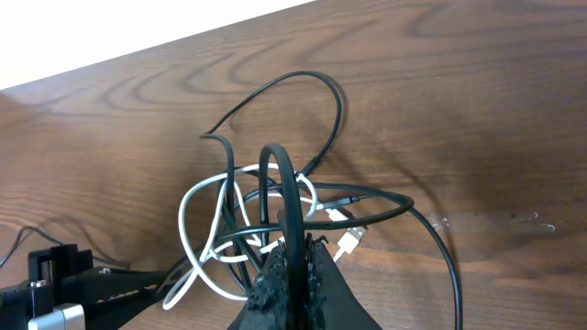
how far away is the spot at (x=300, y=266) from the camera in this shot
I'd estimate 8.0 cm.
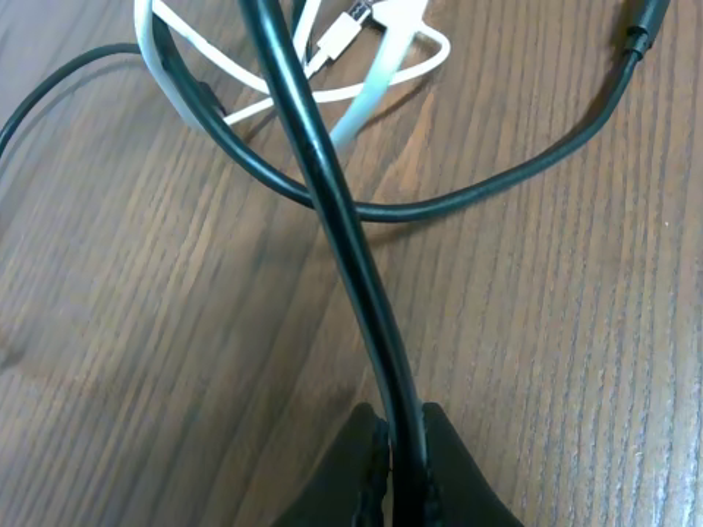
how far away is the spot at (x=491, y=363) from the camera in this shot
I'd estimate 13.3 cm.
